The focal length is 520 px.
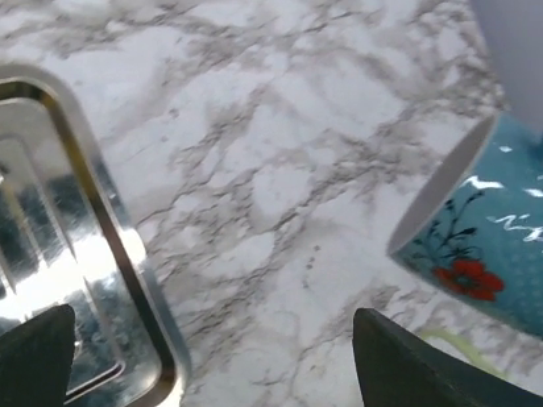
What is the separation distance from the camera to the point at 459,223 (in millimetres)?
212

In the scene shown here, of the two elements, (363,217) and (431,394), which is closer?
(431,394)

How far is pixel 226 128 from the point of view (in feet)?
1.43

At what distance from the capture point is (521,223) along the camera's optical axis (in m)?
0.21

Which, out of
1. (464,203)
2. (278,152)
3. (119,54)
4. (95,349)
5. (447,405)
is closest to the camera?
(447,405)

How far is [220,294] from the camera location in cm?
39.3

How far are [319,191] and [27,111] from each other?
9.86 inches

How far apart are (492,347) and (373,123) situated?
10.60 inches

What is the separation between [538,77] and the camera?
67.5 cm

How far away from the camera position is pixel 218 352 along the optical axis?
0.38 metres

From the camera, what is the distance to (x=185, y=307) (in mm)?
375

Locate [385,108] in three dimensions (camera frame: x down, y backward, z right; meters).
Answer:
(-0.097, -0.553, 0.117)

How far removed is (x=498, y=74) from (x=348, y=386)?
477 millimetres

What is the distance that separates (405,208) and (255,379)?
0.24 meters

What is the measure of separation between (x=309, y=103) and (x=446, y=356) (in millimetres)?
409

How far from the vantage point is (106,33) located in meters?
0.40

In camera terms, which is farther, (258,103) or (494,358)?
(494,358)

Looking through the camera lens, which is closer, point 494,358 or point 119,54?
point 119,54

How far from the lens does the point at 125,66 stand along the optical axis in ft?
1.31

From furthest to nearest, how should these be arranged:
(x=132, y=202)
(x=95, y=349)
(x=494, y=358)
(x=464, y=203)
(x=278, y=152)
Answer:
(x=494, y=358) → (x=278, y=152) → (x=132, y=202) → (x=95, y=349) → (x=464, y=203)

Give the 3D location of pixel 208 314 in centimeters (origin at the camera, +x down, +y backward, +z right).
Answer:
(8.4, -38.4, -4.8)

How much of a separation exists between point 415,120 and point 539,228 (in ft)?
1.27

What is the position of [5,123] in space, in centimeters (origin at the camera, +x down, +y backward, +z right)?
(-5.4, -33.8, -17.7)
